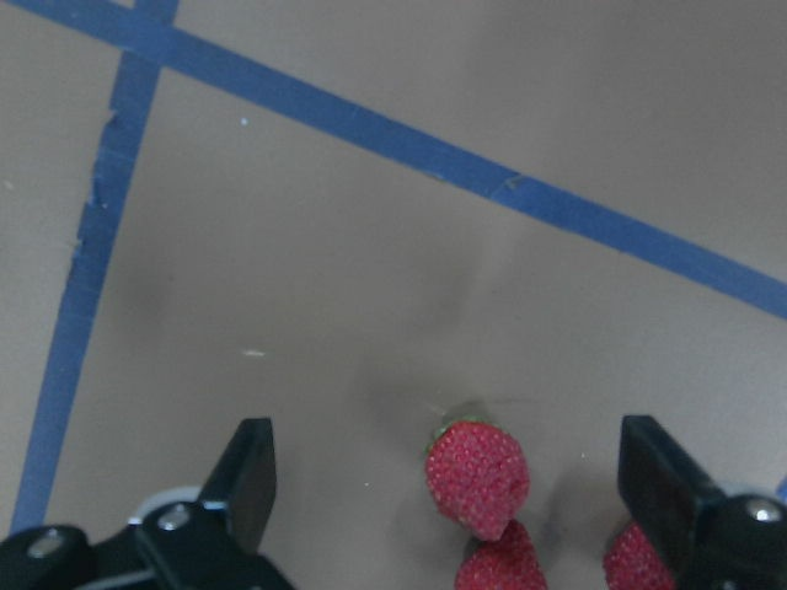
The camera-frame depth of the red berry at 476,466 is 16.3 cm.
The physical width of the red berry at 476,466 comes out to 3.0 cm.
